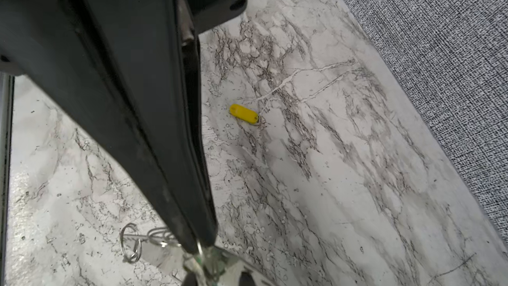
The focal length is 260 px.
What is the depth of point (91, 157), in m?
0.334
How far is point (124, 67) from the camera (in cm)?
6.5
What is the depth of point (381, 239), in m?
0.385
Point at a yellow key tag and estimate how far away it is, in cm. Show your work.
Location: (244, 113)
Edge pixels: (229, 107), (259, 120)
Span in pixels = √((259 − 229)² + (120 − 107)²) = 33 px
Actual span ≈ 5.1 cm
Depth = focal length × actual span / span in pixels = 260 × 5.1 / 33 = 40.2 cm
